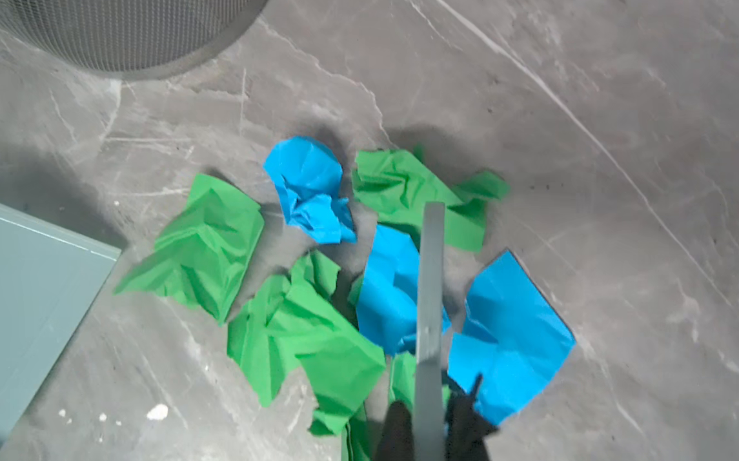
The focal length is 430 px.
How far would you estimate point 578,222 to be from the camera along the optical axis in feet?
0.932

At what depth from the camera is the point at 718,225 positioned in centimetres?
27.0

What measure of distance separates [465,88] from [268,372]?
0.225 meters

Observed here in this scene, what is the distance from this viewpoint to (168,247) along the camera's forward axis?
31.3cm

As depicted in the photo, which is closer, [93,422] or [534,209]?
[534,209]

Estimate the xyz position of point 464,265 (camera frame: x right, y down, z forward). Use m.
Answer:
(0.066, 0.021, 0.293)

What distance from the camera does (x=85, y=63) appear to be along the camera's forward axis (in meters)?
0.330

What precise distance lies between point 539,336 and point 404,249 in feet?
0.328

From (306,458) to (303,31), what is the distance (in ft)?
0.915

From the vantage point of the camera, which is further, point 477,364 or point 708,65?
point 708,65

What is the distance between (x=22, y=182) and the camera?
345 millimetres

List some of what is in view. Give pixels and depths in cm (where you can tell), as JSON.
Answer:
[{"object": "brush", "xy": [431, 270]}, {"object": "table", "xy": [708, 137], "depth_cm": 27.7}, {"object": "paper scraps", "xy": [300, 330], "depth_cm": 29.1}]

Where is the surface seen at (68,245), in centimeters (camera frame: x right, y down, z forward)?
(-20.5, 0.6, 32.7)

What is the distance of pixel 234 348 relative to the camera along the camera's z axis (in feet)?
0.993

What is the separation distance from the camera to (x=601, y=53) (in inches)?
11.56

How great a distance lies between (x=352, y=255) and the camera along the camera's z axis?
305mm

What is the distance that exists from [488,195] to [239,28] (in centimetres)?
22.2
